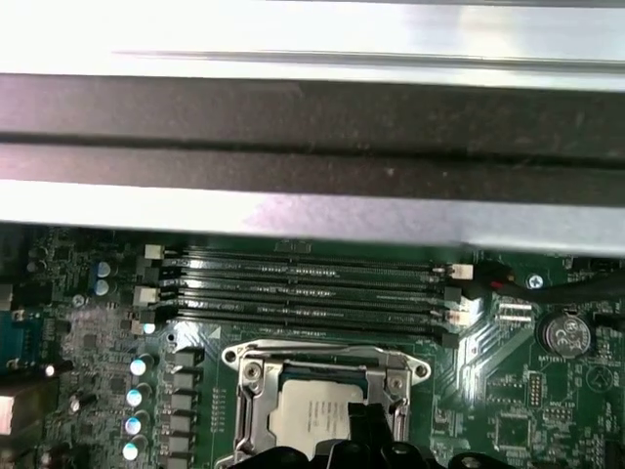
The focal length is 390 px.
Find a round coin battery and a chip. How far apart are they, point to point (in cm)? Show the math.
Round coin battery: pixel (566, 333), depth ≈ 18.3 cm
Chip: pixel (312, 415), depth ≈ 18.5 cm
Difference across the image ≈ 12.8 cm
Depth difference = 18.5 - 18.3 = 0.2 cm
Distance = √(difference across the image² + depth difference²) = √(12.8² + 0.2²) = 12.8 cm
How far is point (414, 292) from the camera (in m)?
0.188
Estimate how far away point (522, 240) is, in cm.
4.6
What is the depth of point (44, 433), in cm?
19.2
